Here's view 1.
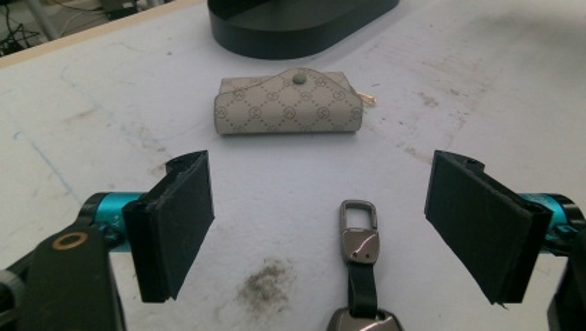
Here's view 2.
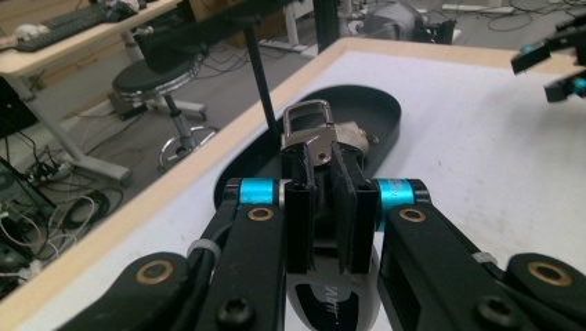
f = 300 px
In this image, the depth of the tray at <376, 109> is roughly 0.447 meters.
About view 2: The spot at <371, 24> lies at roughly 1.822 meters from the camera.
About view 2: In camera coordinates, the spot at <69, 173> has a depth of 1.534 meters.
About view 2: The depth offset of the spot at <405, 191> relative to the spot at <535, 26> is -1.958 meters.
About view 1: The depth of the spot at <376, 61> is 0.310 meters.
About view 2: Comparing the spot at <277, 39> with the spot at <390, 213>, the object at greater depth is the spot at <277, 39>.
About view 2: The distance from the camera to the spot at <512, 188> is 0.315 meters.
